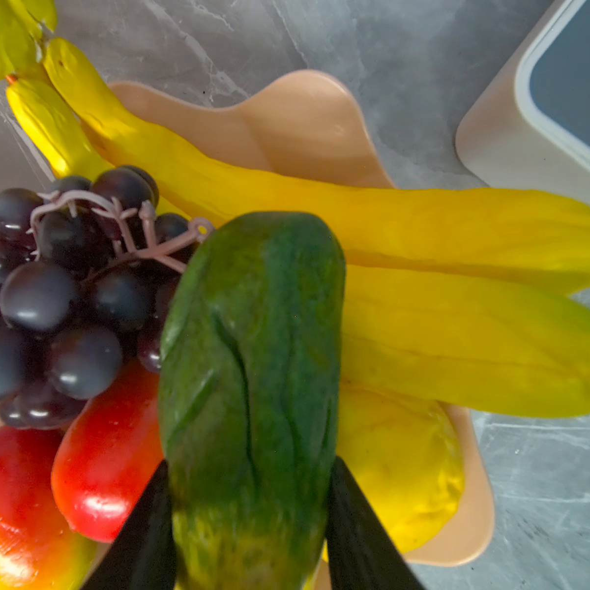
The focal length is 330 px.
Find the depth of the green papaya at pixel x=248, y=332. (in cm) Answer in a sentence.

The distance between the lens and the green papaya at pixel x=248, y=332 is 7.2 cm.

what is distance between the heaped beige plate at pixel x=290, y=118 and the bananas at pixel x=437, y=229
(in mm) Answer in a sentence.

A string stretched from the heaped beige plate at pixel x=290, y=118 to the bananas at pixel x=437, y=229 would measure 80 mm.

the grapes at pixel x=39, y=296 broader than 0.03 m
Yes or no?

no

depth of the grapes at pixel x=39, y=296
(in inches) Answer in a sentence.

From the lens, the grapes at pixel x=39, y=296 is about 3.3 in away.

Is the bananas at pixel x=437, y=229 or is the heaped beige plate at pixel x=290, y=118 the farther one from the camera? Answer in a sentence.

Seen from the camera, of the bananas at pixel x=437, y=229 and the heaped beige plate at pixel x=290, y=118 the further one is the heaped beige plate.

